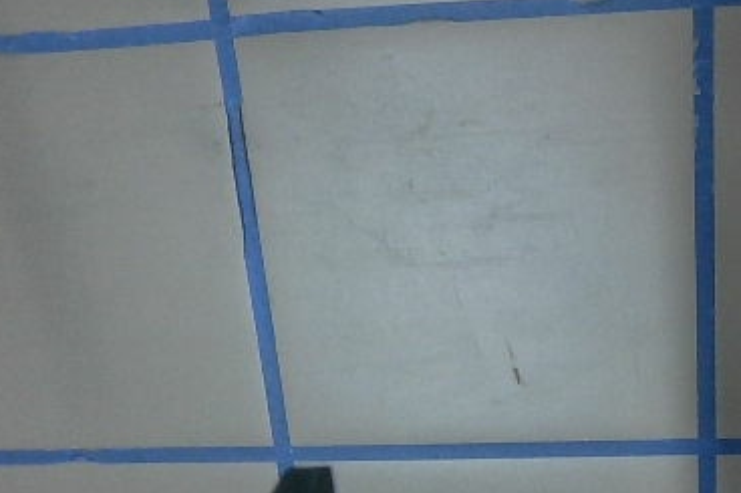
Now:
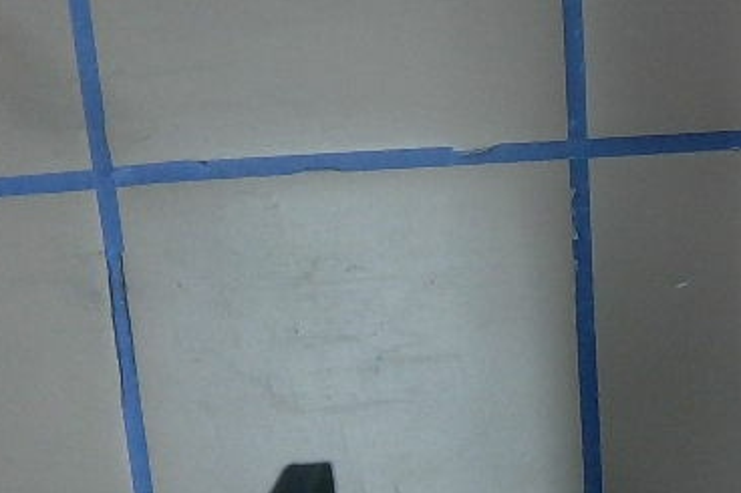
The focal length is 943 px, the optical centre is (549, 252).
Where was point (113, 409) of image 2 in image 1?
[236, 259]
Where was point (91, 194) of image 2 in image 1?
[210, 44]
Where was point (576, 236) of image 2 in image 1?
[698, 91]
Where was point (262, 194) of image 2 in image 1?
[377, 44]
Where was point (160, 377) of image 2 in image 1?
[279, 229]
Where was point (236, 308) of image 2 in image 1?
[352, 162]
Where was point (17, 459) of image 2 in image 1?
[147, 305]
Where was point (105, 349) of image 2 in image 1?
[227, 200]
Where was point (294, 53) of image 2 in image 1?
out of view
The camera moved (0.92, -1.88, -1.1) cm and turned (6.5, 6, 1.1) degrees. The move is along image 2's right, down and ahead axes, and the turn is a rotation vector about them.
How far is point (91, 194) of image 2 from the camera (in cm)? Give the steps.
Same point in image 1: (210, 44)
Lens distortion: small
Corrected for the turn = (210, 44) rotated by (-6.5, -6, -1.1) degrees = (98, 155)
Parallax in y = 155 - 194 = -39 px
Pixels from centre = 155 - 252 = -97 px
Depth = (focal length * move down - pixels from centre * move ahead) / parallax = (943 * (-1.88) - (-97) * (-1.1)) / (-39) = (-1772.84 - 106.7) / (-39) = -1879.54 / (-39) = 48.2 cm
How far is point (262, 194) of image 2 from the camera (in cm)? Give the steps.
Same point in image 1: (377, 44)
Lens distortion: small
Corrected for the turn = (377, 44) rotated by (-6.5, -6, -1.1) degrees = (274, 155)
Parallax in y = 155 - 194 = -39 px
Pixels from centre = 155 - 252 = -97 px
Depth = (focal length * move down - pixels from centre * move ahead) / parallax = (943 * (-1.88) - (-97) * (-1.1)) / (-39) = (-1772.84 - 106.7) / (-39) = -1879.54 / (-39) = 48.2 cm
